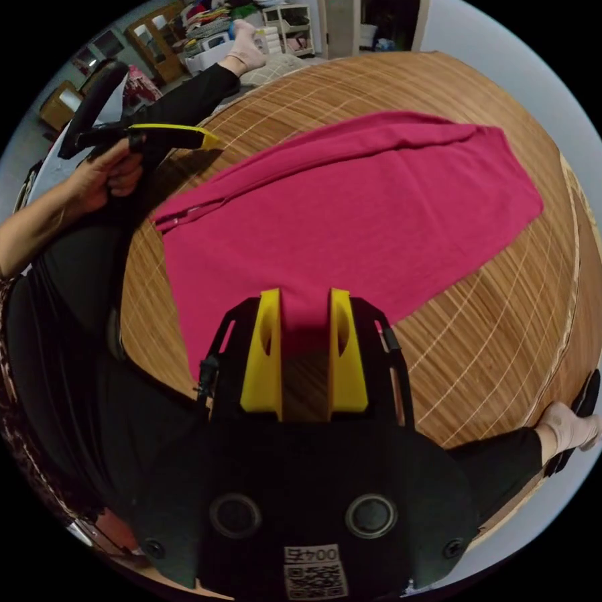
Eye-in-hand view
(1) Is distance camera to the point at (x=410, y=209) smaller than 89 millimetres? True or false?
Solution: false
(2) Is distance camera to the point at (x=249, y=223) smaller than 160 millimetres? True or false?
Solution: false
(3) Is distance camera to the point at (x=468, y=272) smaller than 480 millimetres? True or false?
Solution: true
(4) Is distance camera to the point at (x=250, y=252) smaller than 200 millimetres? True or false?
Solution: false
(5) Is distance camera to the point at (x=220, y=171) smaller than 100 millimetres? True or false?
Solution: false
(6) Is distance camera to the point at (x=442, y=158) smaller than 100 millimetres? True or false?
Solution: false
